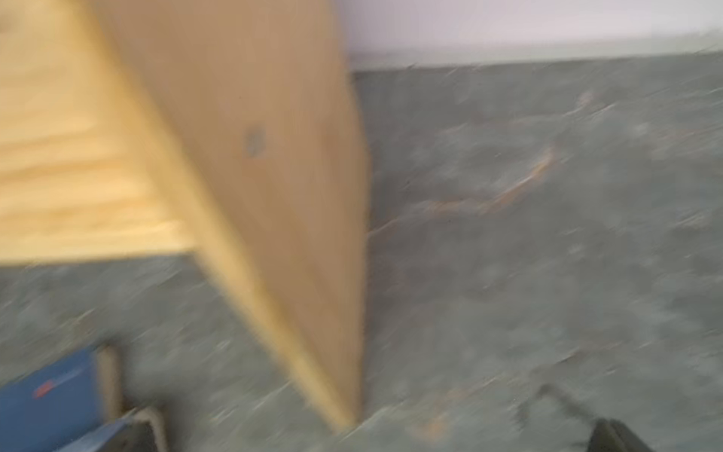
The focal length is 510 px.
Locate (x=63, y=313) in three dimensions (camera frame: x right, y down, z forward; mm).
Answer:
(-228, 61, 404)

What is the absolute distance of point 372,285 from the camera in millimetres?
367

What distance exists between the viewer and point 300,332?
0.710 ft

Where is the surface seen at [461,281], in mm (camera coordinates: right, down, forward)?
(70, 34, 357)

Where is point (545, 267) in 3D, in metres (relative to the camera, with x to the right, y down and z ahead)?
(0.127, 0.025, 0.352)

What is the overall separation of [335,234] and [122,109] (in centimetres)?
18.4

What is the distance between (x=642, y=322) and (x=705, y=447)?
0.068 m

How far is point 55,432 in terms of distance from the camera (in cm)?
33.6

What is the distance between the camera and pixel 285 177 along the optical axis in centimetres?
20.4

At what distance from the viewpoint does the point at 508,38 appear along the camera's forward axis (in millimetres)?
477

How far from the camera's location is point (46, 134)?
0.600ft

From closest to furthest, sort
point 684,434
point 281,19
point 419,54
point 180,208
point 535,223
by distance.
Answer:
point 180,208 < point 281,19 < point 684,434 < point 535,223 < point 419,54

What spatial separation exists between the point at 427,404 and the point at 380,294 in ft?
0.242

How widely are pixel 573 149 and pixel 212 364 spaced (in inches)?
12.13

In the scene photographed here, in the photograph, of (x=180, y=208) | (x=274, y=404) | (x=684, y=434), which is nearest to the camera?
(x=180, y=208)

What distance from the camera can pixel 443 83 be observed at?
1.506 feet

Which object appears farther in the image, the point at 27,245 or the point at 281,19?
the point at 281,19

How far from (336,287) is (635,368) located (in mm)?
186

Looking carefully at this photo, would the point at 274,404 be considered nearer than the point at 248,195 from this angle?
No

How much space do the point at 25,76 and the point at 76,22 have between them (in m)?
0.138

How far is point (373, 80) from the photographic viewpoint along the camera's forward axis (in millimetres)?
477

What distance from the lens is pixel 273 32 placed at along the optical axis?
0.642ft
